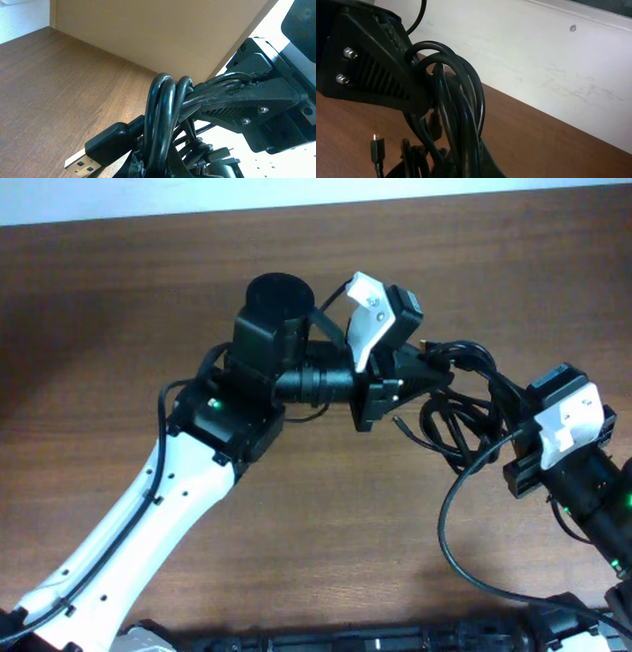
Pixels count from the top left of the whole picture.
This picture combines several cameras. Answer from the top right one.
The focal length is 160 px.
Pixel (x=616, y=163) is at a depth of 54.5cm.
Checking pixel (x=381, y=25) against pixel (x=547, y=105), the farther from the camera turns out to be pixel (x=547, y=105).
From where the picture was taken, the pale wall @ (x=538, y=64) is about 57.8cm away.
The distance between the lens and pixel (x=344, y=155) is 39.6cm.
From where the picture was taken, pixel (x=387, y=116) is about 50.5cm away.
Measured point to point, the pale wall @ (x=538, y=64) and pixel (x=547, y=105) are 18.3cm apart.
